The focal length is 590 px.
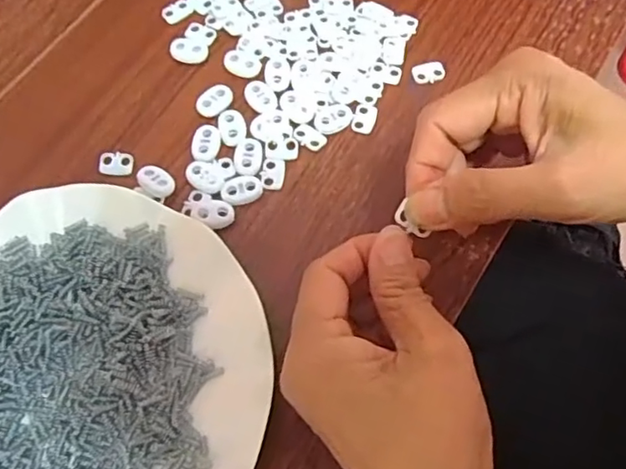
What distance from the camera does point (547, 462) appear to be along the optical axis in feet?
1.200

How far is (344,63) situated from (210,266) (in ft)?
0.497

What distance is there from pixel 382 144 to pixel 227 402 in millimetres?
166

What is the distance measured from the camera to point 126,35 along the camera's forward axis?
36.8 cm

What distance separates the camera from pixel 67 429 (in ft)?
0.881

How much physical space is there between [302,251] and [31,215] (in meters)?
0.139

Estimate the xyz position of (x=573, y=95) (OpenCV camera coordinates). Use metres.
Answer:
(0.101, -0.054, 0.230)

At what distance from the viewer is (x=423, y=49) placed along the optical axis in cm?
36.1

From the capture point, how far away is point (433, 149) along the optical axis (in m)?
0.253

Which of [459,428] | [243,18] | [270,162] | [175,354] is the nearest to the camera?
[459,428]

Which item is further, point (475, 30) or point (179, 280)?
point (475, 30)

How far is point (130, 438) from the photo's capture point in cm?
26.8

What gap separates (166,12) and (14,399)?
9.54 inches

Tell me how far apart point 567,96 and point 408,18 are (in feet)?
0.536

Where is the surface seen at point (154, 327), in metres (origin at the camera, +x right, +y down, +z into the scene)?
(-0.076, 0.045, 0.285)

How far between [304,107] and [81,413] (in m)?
0.198

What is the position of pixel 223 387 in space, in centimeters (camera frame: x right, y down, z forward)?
(-4.1, 7.0, 27.3)

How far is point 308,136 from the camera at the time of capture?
33.7 centimetres

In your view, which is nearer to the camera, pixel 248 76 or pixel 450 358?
pixel 450 358

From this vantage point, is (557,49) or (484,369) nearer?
(557,49)

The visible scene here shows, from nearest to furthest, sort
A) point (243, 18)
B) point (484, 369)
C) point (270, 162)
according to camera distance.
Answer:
point (270, 162) → point (243, 18) → point (484, 369)

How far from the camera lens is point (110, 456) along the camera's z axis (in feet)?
0.870

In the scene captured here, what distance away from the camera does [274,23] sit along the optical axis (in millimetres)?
367
